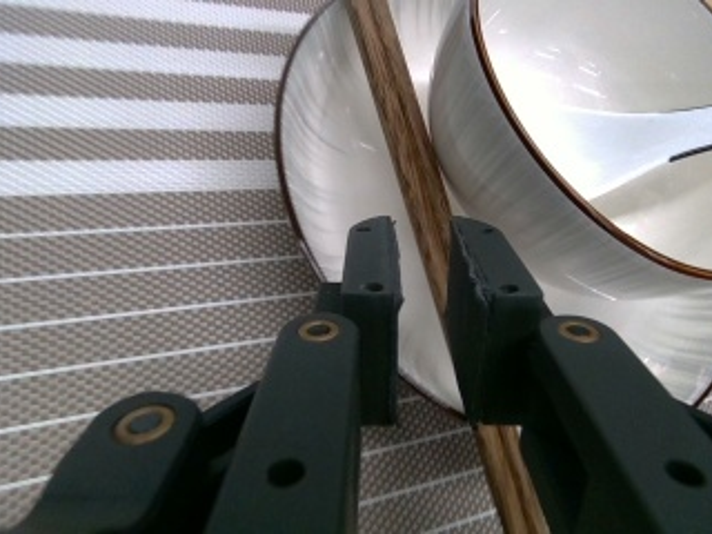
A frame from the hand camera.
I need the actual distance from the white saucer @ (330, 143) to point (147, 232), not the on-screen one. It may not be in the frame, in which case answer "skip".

~6.3 cm

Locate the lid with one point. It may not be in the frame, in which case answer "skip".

skip

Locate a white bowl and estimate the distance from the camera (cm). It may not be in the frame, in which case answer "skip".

(539, 167), 10.3 cm

